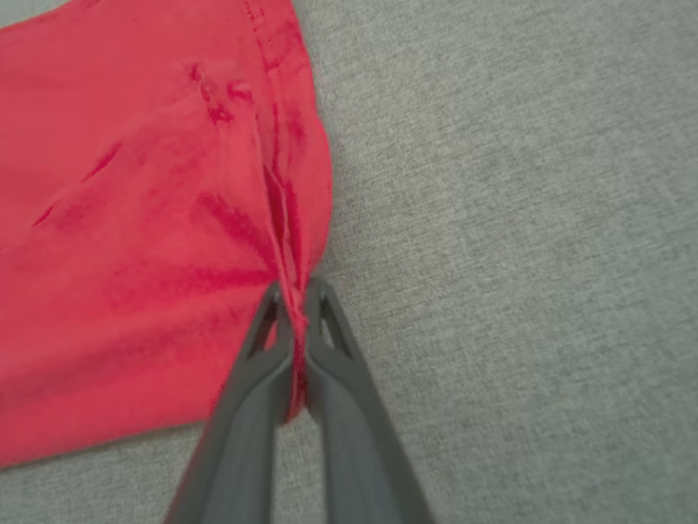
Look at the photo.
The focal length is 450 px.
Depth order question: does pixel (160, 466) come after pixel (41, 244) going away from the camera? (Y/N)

N

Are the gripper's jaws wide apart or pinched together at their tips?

Pinched together on the fabric.

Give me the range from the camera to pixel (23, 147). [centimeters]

17.5 cm

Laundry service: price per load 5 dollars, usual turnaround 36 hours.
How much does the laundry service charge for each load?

It charges 5 dollars per load.

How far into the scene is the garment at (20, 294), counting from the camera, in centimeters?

14.3 cm

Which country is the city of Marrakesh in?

Marrakesh is in Morocco.

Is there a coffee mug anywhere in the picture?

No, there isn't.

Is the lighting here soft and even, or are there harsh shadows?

Soft and fairly even.

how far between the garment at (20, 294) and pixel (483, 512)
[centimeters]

15.8 cm

